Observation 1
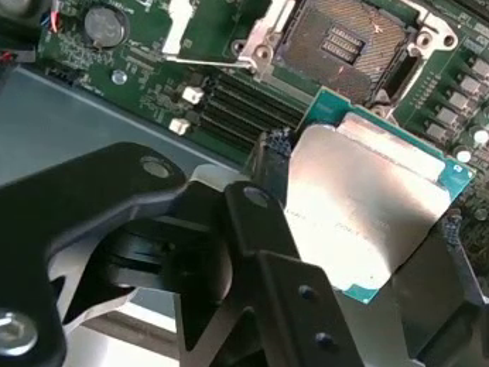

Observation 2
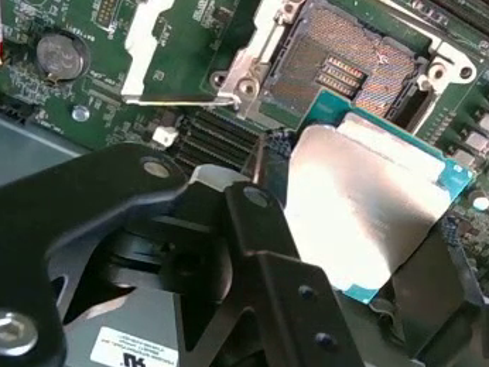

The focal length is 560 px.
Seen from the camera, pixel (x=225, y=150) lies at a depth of 27.6 cm.
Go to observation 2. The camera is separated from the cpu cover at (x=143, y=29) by 19.7 cm.
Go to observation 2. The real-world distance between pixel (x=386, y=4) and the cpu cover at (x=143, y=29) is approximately 10.1 cm.
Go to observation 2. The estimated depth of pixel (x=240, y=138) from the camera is 27.3 cm.
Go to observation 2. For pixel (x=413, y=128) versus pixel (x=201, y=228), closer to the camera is pixel (x=201, y=228).
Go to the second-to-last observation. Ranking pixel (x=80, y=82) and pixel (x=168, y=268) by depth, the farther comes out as pixel (x=80, y=82).
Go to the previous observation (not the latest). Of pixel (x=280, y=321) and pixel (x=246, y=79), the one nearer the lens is pixel (x=280, y=321).
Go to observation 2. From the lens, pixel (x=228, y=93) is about 25.3 cm away.
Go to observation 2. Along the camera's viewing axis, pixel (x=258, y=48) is 24.3 cm out.
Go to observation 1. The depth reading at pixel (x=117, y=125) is 32.3 cm.
